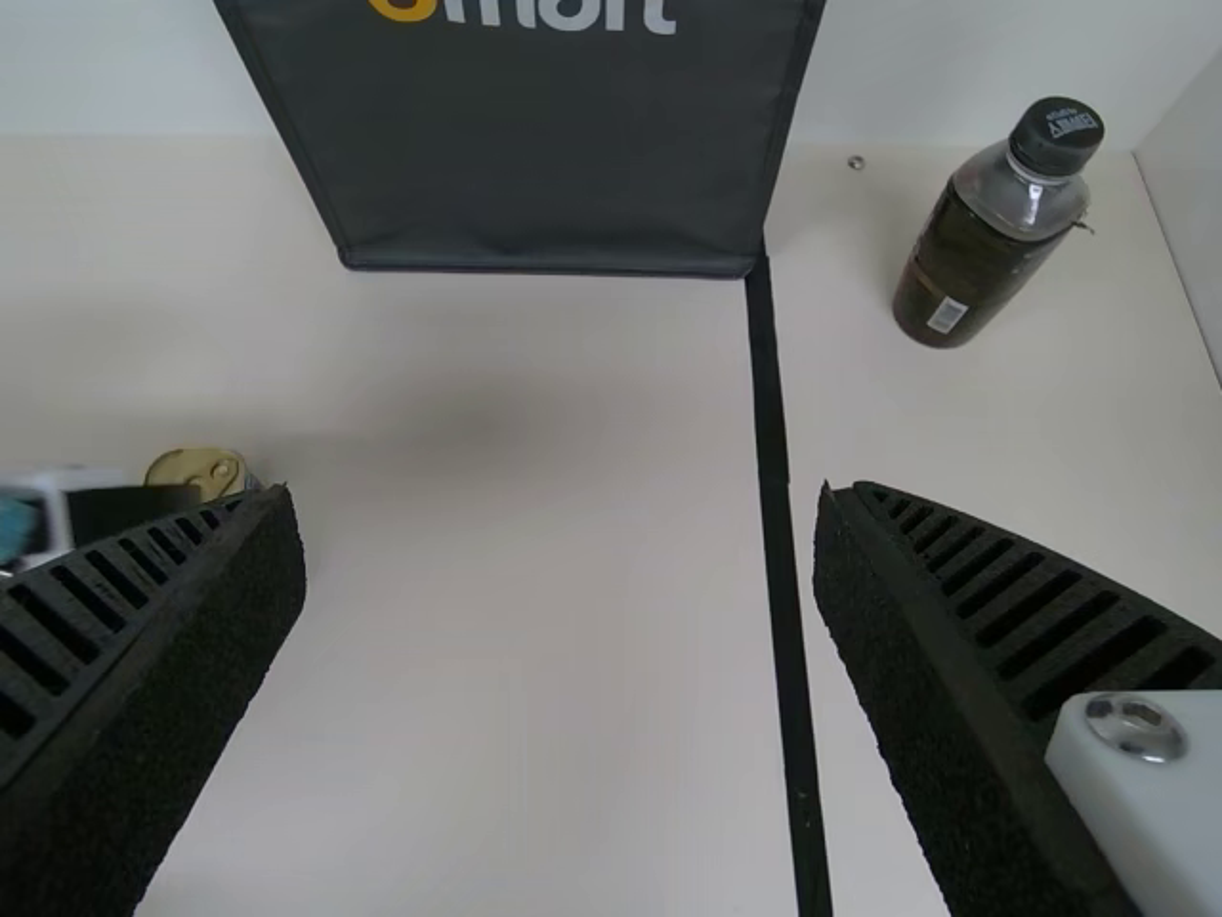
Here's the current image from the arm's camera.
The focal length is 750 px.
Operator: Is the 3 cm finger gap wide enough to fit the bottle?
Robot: No.
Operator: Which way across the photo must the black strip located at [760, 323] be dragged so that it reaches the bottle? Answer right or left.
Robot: Right.
